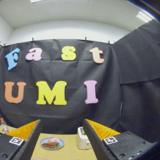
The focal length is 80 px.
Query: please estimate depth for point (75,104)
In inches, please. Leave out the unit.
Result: 33.6
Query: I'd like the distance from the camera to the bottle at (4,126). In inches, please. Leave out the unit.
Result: 13.0
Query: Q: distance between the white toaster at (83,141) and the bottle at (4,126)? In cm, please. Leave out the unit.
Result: 63.5
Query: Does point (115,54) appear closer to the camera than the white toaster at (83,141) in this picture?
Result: nope
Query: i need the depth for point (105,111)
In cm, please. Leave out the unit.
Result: 89.8
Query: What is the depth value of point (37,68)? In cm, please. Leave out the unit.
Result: 88.6
